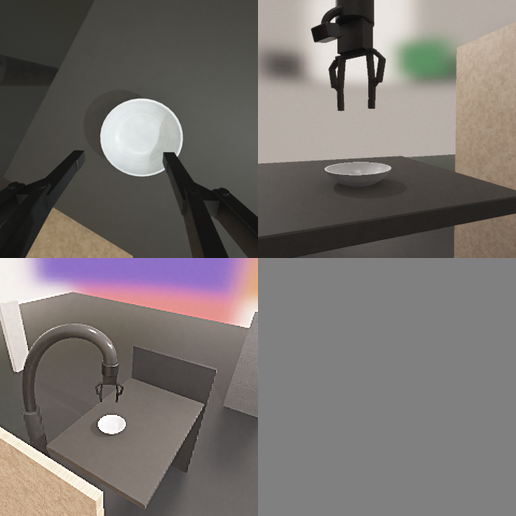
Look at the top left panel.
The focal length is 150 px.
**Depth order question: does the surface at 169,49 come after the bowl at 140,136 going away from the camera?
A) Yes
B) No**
B

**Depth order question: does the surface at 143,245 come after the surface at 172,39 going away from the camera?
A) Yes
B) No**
A

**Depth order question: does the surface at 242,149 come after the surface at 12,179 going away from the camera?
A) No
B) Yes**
A

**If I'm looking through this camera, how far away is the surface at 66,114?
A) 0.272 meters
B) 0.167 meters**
A

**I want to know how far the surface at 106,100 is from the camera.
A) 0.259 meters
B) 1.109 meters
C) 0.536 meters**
A

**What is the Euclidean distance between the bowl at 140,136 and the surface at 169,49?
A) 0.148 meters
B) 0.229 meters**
A

